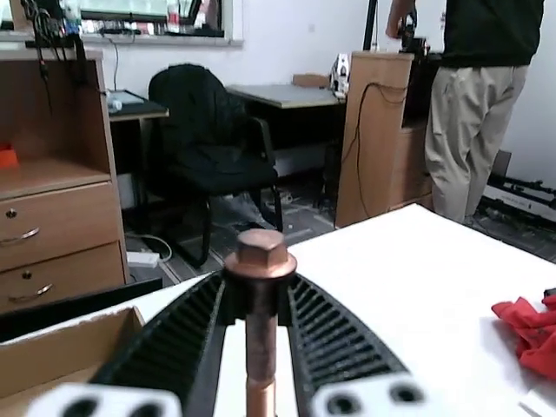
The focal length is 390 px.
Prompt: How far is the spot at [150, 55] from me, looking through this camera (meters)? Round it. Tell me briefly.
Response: Approximately 2.1 m.

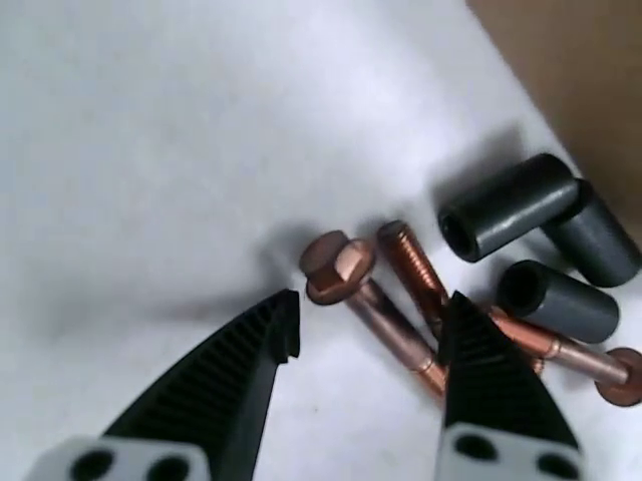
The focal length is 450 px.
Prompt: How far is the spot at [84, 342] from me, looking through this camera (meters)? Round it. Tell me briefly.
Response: Approximately 0.1 m.

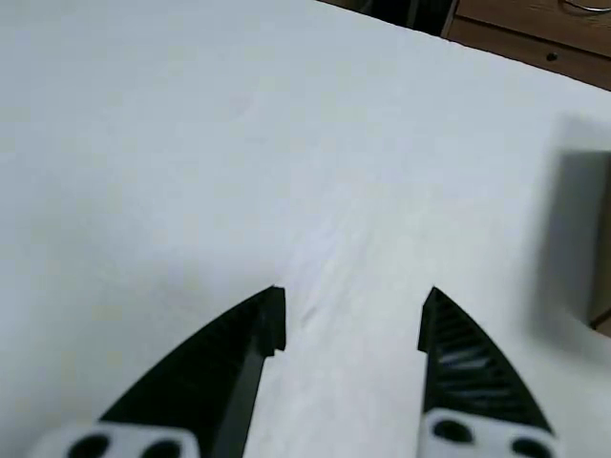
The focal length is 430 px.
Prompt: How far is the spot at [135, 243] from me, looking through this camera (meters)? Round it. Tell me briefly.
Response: Approximately 0.2 m.

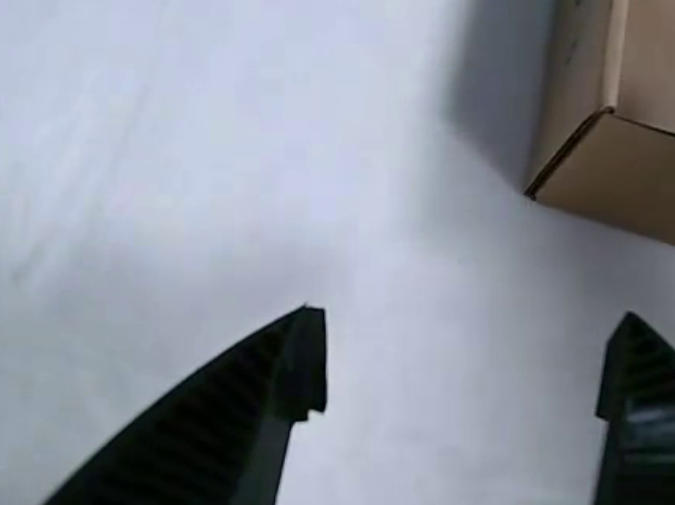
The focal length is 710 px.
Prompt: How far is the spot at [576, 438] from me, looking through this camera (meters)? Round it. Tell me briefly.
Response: Approximately 0.2 m.

